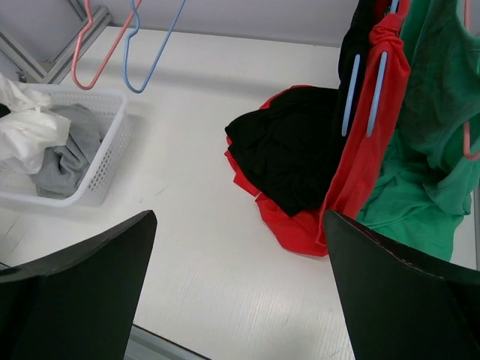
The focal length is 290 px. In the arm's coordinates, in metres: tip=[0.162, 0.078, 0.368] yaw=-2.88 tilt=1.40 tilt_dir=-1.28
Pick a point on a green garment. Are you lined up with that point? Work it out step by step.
Green garment: at (436, 112)
Spot straight below the gripper: (276, 305)
Error right in the image ~ 0.183 m
Error up in the image ~ 0.151 m
Image right, in the arm's axes = (cos(yaw), sin(yaw)) = (cos(-2.88), sin(-2.88)) = (-0.966, -0.259)
Image up, in the arm's axes = (-sin(yaw), cos(yaw)) = (0.259, -0.966)
Move = error right * image right + error up * image up = 0.183 * (-0.966, -0.259) + 0.151 * (0.259, -0.966) = (-0.138, -0.193) m
New position = tip + move = (0.162, 0.078) + (-0.138, -0.193) = (0.024, -0.115) m
Distance to move = sqrt((-0.138)**2 + (-0.193)**2) = 0.237 m
Lined up (within 0.02 m)? 0.237 >= 0.02, so no
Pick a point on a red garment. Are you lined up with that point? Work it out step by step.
Red garment: at (365, 161)
Spot straight below the gripper: (276, 305)
Error right in the image ~ 0.109 m
Error up in the image ~ 0.110 m
Image right, in the arm's axes = (cos(yaw), sin(yaw)) = (cos(-2.88), sin(-2.88)) = (-0.966, -0.259)
Image up, in the arm's axes = (-sin(yaw), cos(yaw)) = (0.259, -0.966)
Move = error right * image right + error up * image up = 0.109 * (-0.966, -0.259) + 0.110 * (0.259, -0.966) = (-0.077, -0.134) m
New position = tip + move = (0.162, 0.078) + (-0.077, -0.134) = (0.085, -0.056) m
Distance to move = sqrt((-0.077)**2 + (-0.134)**2) = 0.155 m
Lined up (within 0.02 m)? 0.155 >= 0.02, so no
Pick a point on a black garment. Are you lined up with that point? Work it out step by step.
Black garment: at (293, 150)
Spot straight below the gripper: (276, 305)
Error right in the image ~ 0.046 m
Error up in the image ~ 0.242 m
Image right, in the arm's axes = (cos(yaw), sin(yaw)) = (cos(-2.88), sin(-2.88)) = (-0.966, -0.259)
Image up, in the arm's axes = (-sin(yaw), cos(yaw)) = (0.259, -0.966)
Move = error right * image right + error up * image up = 0.046 * (-0.966, -0.259) + 0.242 * (0.259, -0.966) = (0.018, -0.246) m
New position = tip + move = (0.162, 0.078) + (0.018, -0.246) = (0.180, -0.168) m
Distance to move = sqrt(0.018**2 + (-0.246)**2) = 0.247 m
Lined up (within 0.02 m)? 0.247 >= 0.02, so no
